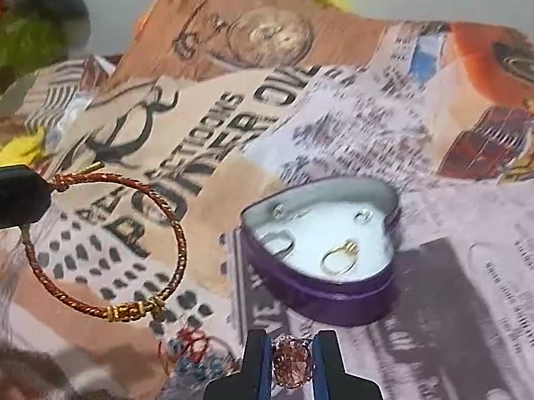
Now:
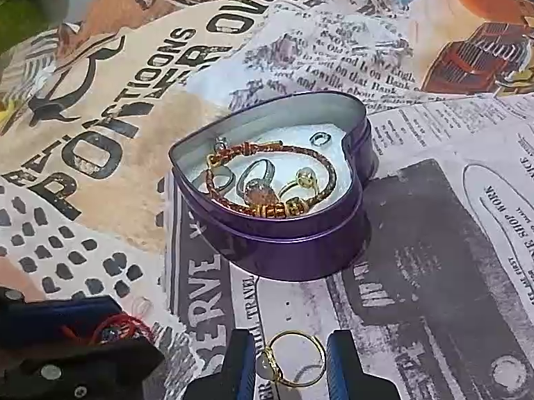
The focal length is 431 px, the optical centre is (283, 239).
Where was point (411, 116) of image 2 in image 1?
[430, 199]
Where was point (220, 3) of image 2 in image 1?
[264, 74]
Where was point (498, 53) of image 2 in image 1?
[502, 141]
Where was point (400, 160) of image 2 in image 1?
[421, 236]
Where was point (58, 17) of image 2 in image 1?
[79, 44]
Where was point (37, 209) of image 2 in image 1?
[112, 248]
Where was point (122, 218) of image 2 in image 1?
[191, 263]
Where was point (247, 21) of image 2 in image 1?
[290, 95]
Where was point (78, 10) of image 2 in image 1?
[99, 40]
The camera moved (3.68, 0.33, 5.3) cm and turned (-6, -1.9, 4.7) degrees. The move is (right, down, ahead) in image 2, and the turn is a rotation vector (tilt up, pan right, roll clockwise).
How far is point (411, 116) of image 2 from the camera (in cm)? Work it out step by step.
Same point in image 1: (430, 199)
Lens distortion: too large to triangulate
Depth: about 24.3 cm
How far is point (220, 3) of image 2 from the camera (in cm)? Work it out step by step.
Same point in image 1: (264, 74)
Lens distortion: too large to triangulate
Depth: about 35.0 cm
